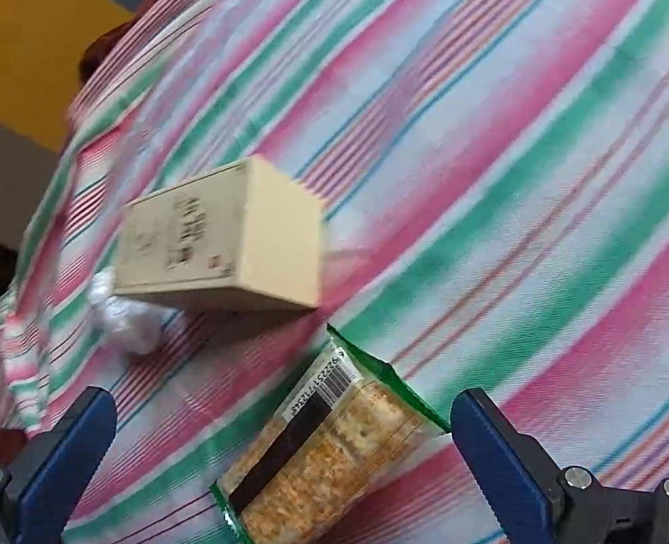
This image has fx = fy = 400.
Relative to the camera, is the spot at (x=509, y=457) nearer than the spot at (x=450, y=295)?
Yes.
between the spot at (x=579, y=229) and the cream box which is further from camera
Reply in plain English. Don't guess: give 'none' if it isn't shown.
Checking the spot at (x=579, y=229) against the cream box, the farther from the camera turns out to be the cream box.
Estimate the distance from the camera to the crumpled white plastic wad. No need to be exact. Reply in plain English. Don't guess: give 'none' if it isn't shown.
The crumpled white plastic wad appears at a camera distance of 192 millimeters.
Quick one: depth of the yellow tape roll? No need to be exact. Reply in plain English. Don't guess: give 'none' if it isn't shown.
none
